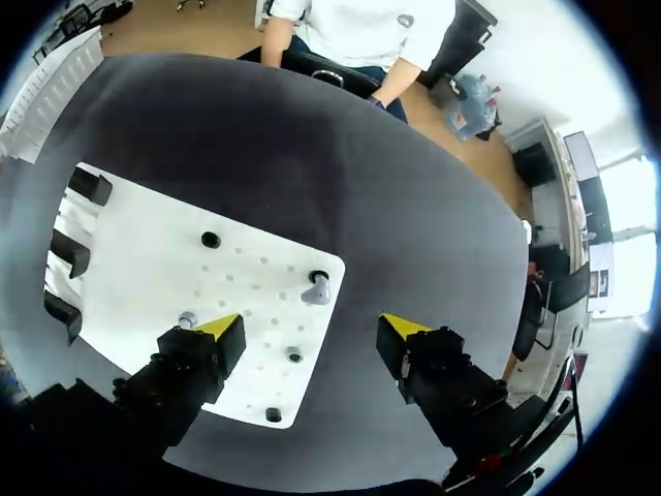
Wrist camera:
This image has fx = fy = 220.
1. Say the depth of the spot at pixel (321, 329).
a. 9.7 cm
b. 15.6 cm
b.
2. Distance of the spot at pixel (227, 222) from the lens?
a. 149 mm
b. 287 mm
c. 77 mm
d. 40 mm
a.
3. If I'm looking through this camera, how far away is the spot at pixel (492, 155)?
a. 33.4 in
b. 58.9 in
b.
